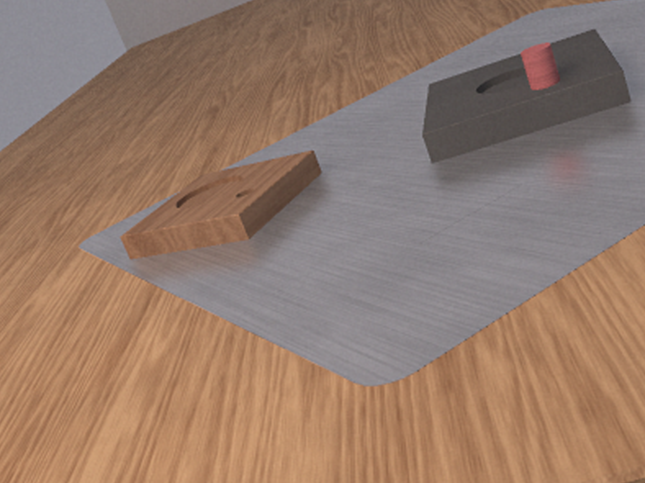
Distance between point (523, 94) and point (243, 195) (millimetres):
155
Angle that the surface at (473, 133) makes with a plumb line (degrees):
0
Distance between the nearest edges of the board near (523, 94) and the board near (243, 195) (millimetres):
67
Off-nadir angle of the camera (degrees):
71
